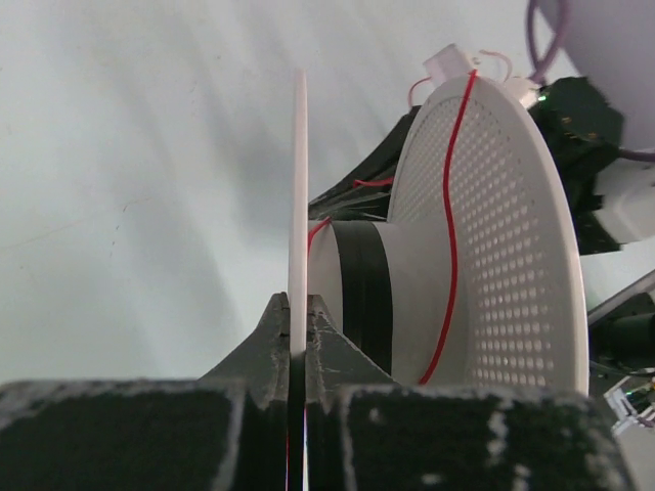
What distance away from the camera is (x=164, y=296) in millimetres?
397

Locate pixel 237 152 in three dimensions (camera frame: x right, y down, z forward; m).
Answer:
(-0.097, -0.100, 0.470)

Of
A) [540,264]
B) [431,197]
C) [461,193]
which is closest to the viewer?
[540,264]

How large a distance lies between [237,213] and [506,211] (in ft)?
1.149

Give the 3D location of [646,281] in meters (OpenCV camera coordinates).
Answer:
(0.450, 0.051, 0.641)

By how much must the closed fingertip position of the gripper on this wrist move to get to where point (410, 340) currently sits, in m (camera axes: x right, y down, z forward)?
(0.038, 0.014, 0.006)

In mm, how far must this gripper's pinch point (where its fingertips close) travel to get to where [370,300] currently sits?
25

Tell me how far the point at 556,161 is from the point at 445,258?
22.3 cm

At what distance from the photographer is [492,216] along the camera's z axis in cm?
13.8

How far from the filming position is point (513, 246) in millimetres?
126

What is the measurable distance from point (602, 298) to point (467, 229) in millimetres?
553

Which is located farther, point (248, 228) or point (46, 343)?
point (248, 228)

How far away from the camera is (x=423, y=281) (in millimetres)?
158

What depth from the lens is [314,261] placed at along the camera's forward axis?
169 mm

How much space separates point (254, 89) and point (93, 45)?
173 mm

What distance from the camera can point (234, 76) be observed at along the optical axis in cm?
49.9

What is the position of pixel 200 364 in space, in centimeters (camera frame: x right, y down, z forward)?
(-11.5, 10.7, 39.1)

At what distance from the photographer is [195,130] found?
0.460 metres

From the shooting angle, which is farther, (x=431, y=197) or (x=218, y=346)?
(x=218, y=346)

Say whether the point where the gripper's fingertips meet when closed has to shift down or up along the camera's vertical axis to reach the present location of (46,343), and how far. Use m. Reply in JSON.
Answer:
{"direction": "down", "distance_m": 0.062}

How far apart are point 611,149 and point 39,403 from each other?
37.8 cm

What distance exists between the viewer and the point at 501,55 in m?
0.685

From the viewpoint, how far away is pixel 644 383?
566 mm

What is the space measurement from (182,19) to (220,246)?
0.275 m

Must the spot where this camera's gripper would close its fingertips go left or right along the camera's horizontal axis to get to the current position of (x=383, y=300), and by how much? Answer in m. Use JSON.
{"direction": "right", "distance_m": 0.029}

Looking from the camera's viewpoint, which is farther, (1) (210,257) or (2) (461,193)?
(1) (210,257)

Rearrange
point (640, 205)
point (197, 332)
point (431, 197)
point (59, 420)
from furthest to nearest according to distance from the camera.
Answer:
point (197, 332) > point (640, 205) > point (431, 197) > point (59, 420)
